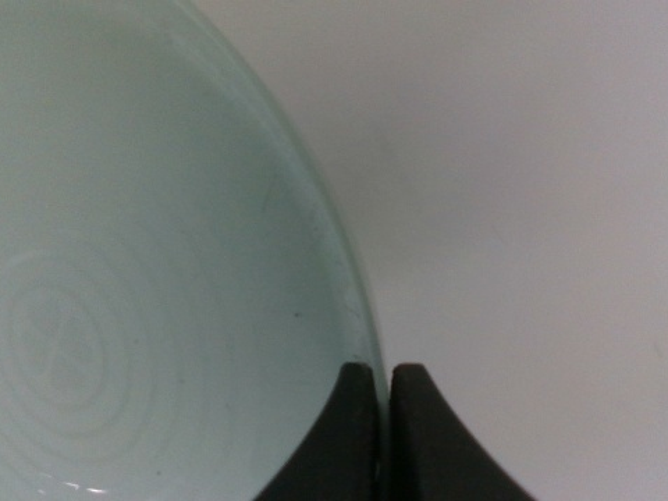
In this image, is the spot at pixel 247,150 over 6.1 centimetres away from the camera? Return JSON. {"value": true}
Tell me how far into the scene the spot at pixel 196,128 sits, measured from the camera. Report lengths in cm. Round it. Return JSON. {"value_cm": 15}
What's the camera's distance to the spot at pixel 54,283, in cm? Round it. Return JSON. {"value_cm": 16}
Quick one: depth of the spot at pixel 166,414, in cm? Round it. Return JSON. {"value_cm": 16}
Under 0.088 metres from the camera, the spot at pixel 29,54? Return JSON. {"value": false}
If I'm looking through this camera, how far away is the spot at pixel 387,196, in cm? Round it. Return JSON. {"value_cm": 24}
